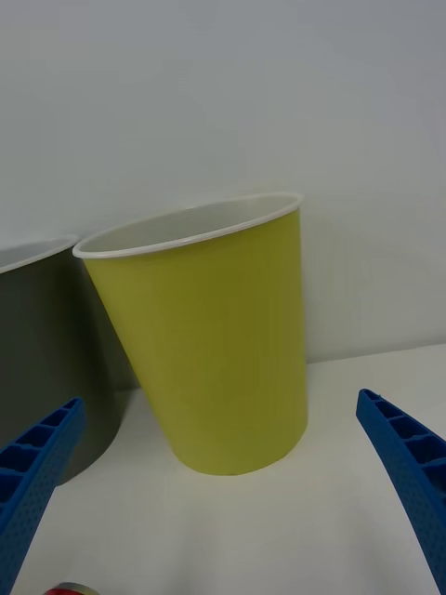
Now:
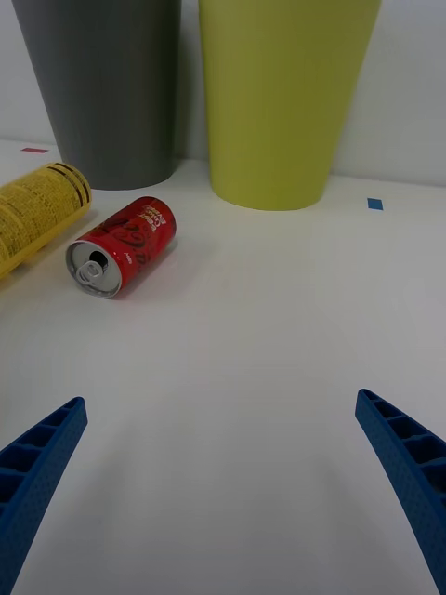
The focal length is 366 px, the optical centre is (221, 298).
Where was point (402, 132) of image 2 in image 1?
[372, 303]
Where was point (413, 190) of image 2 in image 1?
[412, 359]
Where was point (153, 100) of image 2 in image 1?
[68, 378]
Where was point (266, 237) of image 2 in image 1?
[258, 550]
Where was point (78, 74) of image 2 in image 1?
out of view
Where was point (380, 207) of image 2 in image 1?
hidden
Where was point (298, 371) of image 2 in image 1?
out of view
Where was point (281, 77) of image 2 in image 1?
[210, 344]
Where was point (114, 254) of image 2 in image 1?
out of view
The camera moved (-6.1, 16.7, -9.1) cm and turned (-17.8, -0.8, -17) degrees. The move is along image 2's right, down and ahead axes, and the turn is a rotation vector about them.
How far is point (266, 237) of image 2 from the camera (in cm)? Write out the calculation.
In image 1: (258, 550)
Lens distortion: small
Corrected for the turn = (258, 550) rotated by (17.8, 0.8, 17) degrees = (208, 410)
Disparity in y = 410 - 237 = 173 px
Pixels from centre = 410 - 298 = 112 px
Depth = (focal length · move down - pixels from centre · move ahead) / disparity = (366 · 16.7 - 112 · (-9.1)) / 173 = (6112.2 - (-1019.2)) / 173 = 7131.4 / 173 = 41.2 cm
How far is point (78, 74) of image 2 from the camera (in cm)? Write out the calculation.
In image 1: out of view, so can't triangulate
Depth ≈ 39.5 cm
